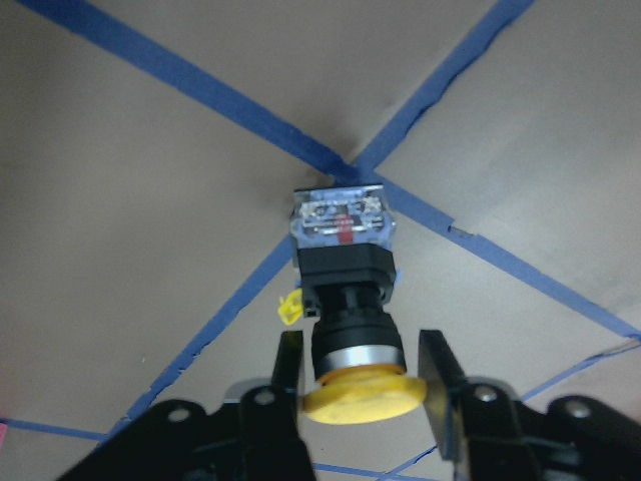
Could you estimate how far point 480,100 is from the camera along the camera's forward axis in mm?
165

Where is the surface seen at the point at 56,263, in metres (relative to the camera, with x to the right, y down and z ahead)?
(-0.109, 0.010, 0.188)

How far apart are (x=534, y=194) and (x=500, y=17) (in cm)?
8.3

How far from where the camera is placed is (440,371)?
0.124 metres

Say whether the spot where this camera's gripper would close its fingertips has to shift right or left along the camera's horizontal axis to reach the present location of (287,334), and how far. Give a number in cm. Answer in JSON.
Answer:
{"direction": "left", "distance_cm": 2.4}

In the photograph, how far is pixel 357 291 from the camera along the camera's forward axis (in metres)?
0.152

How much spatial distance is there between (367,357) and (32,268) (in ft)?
0.465

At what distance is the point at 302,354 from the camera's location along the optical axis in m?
0.141

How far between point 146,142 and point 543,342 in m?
0.256

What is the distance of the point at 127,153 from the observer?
0.159 m

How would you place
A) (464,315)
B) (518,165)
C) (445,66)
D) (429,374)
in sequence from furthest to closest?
(464,315) > (518,165) > (445,66) > (429,374)

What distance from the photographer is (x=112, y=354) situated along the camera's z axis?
0.770 feet

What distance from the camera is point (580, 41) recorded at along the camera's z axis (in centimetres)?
15.5

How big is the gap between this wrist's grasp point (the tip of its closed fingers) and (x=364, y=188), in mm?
58

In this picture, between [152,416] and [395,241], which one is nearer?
[152,416]

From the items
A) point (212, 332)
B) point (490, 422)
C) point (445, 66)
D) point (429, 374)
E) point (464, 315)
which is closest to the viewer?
point (490, 422)

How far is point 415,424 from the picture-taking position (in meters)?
0.349

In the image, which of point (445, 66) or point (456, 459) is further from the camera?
point (445, 66)

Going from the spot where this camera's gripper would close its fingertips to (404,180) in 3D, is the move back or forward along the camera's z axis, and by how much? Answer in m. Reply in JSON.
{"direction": "forward", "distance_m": 0.026}

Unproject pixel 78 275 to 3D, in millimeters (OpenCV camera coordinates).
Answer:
(-104, 15, 194)

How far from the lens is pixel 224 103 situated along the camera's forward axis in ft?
0.499

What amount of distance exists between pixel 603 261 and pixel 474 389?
0.561ft

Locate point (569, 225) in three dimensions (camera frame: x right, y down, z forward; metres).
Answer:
(0.113, -0.006, 0.219)

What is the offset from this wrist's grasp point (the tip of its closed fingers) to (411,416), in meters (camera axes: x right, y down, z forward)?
(0.048, 0.089, 0.179)

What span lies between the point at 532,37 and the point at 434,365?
0.109 m

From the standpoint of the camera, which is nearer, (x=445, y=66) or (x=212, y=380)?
(x=445, y=66)

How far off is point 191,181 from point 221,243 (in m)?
0.033
